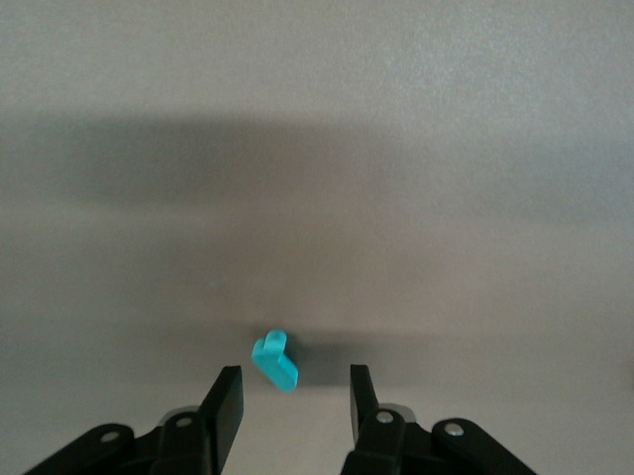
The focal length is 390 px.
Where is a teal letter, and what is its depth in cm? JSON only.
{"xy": [274, 361], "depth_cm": 16.3}
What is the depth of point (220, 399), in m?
0.132
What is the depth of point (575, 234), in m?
0.154
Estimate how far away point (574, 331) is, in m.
0.168
